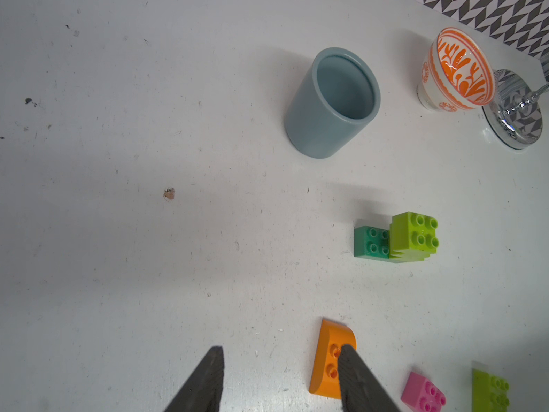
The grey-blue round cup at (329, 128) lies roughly 19.4 cm from the fingertips.
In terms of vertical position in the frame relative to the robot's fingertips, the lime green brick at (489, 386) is further down.
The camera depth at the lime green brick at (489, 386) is 27.6 cm.
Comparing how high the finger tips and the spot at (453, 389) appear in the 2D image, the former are higher.
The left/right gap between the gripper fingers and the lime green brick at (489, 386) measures 26.1 cm to the right.
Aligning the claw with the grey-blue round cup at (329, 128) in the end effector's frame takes 5.8 cm to the right and 6.0 cm up.
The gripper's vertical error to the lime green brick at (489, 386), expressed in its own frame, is 20.4 cm down.
